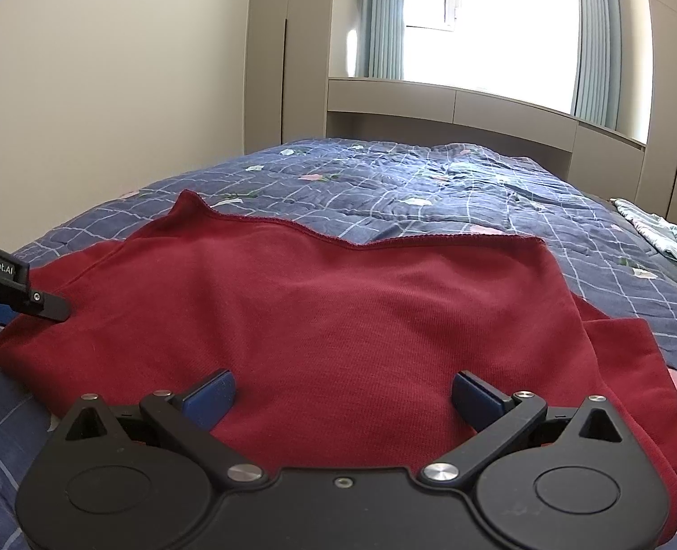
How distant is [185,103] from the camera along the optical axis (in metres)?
1.429

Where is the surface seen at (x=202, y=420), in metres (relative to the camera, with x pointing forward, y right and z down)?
(0.099, -0.047, 0.049)

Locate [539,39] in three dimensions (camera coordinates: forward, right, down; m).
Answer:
(1.513, 1.310, -1.598)

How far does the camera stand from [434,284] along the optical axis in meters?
0.231

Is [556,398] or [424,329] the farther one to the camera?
[424,329]

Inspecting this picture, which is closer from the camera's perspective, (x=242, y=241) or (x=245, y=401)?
(x=245, y=401)

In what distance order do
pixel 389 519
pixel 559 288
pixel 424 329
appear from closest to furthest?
pixel 389 519
pixel 424 329
pixel 559 288

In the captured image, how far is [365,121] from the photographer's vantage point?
6.443ft

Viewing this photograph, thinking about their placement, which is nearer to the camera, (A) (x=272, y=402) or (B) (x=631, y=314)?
(A) (x=272, y=402)

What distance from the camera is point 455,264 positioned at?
0.263 m

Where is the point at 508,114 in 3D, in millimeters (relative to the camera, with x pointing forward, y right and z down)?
(1433, 871, -846)

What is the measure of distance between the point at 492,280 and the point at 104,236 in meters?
0.441

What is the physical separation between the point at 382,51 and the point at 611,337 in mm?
2264

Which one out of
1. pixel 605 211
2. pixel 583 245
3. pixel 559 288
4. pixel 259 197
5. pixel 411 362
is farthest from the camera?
pixel 605 211

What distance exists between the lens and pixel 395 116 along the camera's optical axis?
183.4cm

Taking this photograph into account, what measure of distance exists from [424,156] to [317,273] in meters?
0.901

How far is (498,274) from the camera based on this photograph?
9.55 inches

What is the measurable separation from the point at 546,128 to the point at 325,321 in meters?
1.803

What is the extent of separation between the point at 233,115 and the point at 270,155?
4.036ft

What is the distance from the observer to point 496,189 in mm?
599

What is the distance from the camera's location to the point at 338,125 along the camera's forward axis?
1.918m

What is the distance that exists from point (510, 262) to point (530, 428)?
0.706 ft

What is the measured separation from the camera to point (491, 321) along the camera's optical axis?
18.6cm
